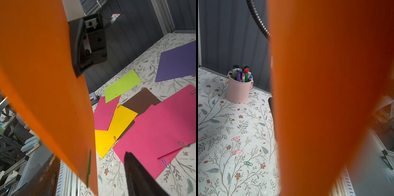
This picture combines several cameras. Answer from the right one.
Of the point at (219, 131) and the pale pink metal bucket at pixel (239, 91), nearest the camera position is the point at (219, 131).
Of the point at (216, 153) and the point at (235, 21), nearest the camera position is the point at (216, 153).
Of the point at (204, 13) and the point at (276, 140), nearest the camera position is the point at (276, 140).
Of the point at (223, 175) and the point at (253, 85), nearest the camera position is the point at (223, 175).
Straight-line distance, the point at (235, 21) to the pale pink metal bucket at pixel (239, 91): 322 millimetres.
